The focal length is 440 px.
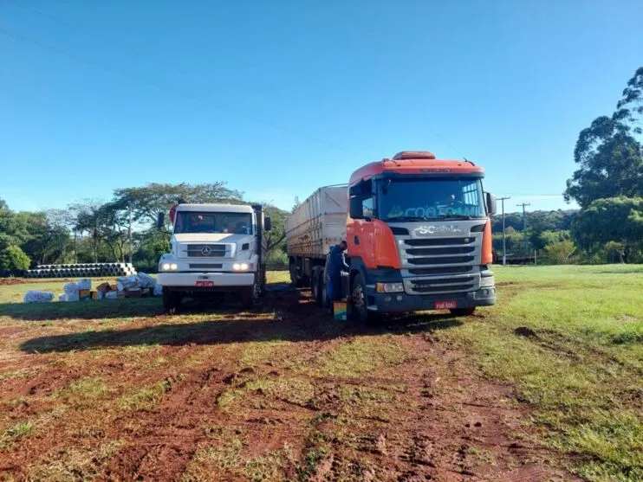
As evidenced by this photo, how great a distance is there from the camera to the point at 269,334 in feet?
26.5

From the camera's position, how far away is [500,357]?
19.3 ft

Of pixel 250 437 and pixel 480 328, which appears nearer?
pixel 250 437

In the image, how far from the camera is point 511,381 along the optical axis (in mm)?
4938

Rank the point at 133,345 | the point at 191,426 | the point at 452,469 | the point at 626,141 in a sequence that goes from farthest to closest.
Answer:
the point at 626,141 > the point at 133,345 > the point at 191,426 > the point at 452,469

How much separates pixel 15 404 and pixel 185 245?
20.5 ft

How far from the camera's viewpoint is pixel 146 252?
154ft

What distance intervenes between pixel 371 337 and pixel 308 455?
4405 mm

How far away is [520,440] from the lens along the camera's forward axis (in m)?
3.54

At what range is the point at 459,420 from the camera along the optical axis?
3.99 metres

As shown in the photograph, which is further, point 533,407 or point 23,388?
point 23,388

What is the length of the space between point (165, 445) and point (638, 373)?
195 inches

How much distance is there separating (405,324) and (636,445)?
18.2 ft

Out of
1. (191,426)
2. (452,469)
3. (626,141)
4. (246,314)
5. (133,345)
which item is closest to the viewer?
(452,469)

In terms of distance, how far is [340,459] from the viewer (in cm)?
325

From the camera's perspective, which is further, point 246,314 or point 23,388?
point 246,314

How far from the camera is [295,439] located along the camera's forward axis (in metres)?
3.62

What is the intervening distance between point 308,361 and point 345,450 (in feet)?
8.83

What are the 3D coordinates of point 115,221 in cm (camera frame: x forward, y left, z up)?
(4678, 2179, 202)

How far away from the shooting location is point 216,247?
10.7 m

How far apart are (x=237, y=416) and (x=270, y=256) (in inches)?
1653

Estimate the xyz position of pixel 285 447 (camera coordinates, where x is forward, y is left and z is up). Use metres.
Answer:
(3.46, 0.28, -1.62)

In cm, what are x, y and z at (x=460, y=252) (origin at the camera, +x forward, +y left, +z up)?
(790, -249, -20)
